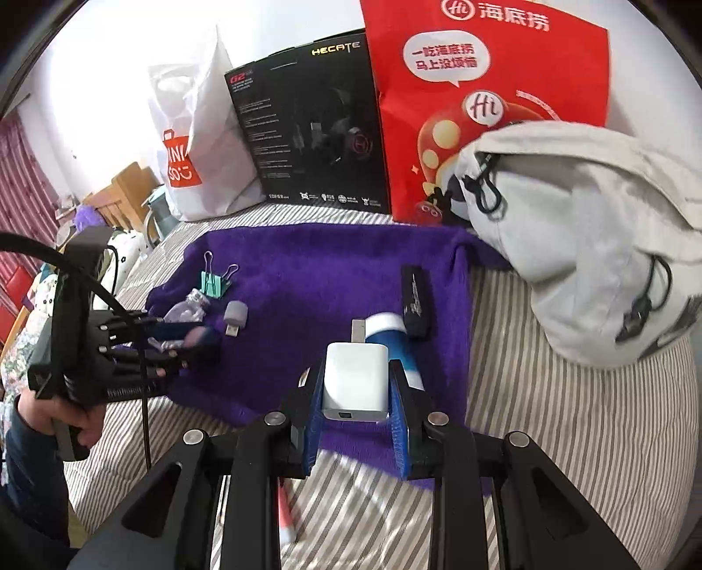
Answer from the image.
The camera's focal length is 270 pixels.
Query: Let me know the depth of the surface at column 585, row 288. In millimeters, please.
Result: 129 mm.
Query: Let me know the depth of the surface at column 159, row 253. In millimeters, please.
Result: 406 mm.
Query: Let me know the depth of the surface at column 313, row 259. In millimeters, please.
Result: 297 mm.
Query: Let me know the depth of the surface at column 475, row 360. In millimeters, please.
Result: 203 mm.
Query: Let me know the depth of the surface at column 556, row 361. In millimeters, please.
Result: 184 mm.
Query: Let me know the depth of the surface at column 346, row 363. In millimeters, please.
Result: 105 mm.
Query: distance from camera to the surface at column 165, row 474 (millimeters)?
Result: 45 mm.
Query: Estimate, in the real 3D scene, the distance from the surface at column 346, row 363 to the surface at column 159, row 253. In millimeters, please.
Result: 490 mm.
